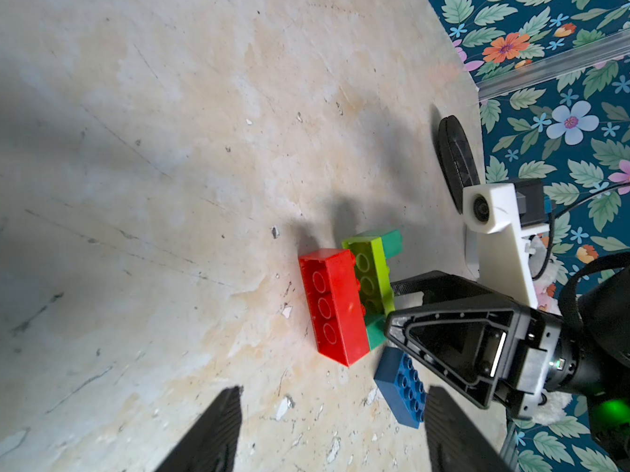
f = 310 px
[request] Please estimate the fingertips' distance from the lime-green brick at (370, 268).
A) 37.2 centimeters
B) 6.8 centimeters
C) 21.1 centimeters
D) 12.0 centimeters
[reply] D
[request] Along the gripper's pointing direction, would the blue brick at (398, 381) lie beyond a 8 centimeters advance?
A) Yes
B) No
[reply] A
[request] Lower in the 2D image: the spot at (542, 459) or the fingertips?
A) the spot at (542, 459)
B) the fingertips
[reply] A
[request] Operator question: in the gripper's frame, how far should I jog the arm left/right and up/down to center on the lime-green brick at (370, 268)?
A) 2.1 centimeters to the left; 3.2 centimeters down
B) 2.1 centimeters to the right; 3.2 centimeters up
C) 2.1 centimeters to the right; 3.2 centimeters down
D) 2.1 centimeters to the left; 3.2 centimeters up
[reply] C
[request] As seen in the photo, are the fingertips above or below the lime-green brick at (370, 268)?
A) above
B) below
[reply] B
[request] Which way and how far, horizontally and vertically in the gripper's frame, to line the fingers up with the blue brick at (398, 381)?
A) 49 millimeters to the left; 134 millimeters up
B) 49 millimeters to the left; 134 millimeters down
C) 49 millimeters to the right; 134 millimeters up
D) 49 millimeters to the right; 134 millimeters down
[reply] D
